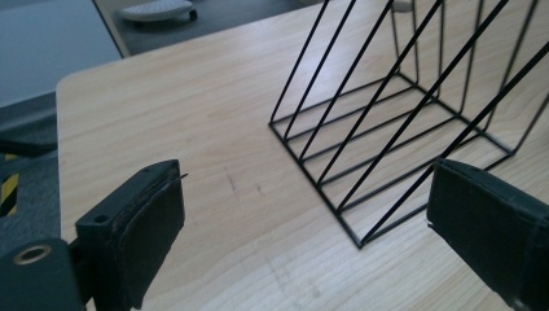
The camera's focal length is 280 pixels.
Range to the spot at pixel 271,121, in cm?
31.4 cm
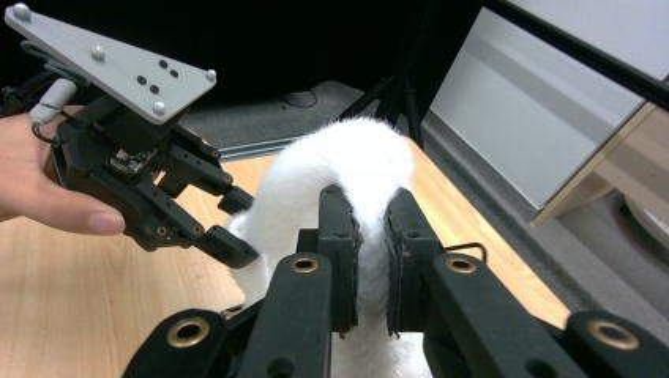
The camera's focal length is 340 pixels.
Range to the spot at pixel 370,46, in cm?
166.9 cm
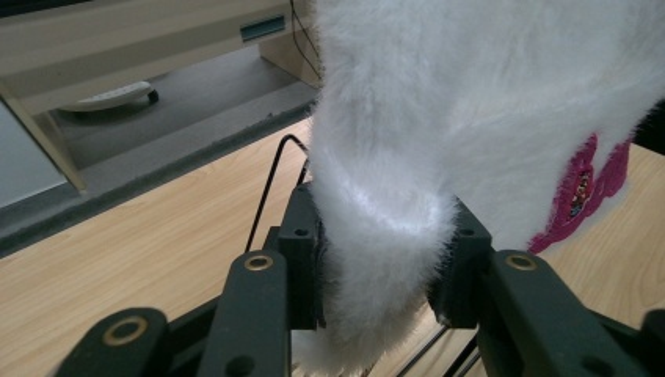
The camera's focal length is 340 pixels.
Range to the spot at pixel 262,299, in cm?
6.0 cm
